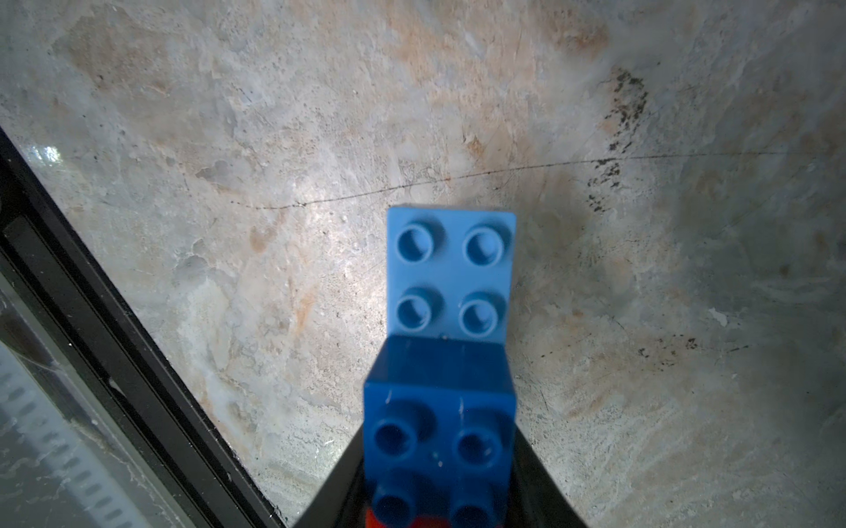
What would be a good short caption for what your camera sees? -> A gripper with a dark blue toy brick above a mottled grey surface, with a light blue brick just beyond it.
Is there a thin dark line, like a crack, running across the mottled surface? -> Yes, a thin dark line runs across the upper part of the surface.
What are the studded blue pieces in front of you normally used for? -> Building toy structures
The black frame rail located at (114, 342): still ahead of the fingertips after they advance 10 centimetres in the direction they face? Answer yes or no. -> No
